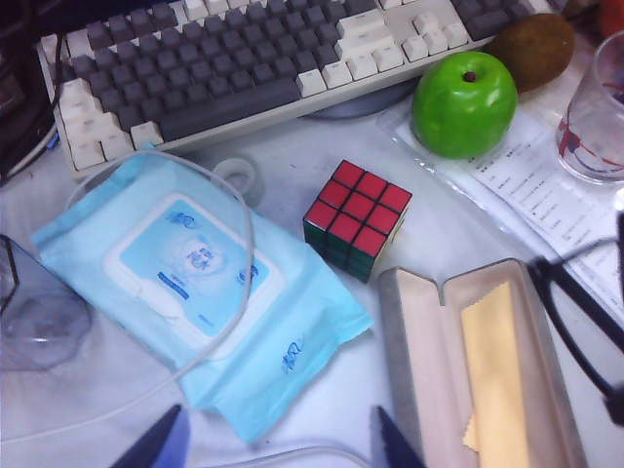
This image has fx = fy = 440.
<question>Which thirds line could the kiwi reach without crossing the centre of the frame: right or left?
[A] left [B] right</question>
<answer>B</answer>
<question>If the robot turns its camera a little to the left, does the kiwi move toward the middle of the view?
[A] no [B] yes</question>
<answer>A</answer>
